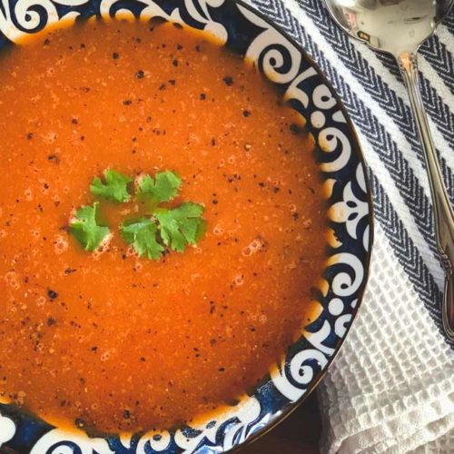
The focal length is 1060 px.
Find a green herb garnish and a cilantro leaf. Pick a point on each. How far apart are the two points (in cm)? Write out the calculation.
Green herb garnish: at (148, 225), depth: about 44.9 cm
Cilantro leaf: at (88, 228), depth: about 44.8 cm
Gap in the image plane: about 2.5 cm
Depth gap = 44.9 - 44.8 = 0.1 cm
Total distance = sqrt(gap in the image plane^2 + depth gap^2) = sqrt(2.5^2 + 0.1^2) = 2.5 cm
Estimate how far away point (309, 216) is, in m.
0.45
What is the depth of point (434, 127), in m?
0.47
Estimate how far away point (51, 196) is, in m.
0.45
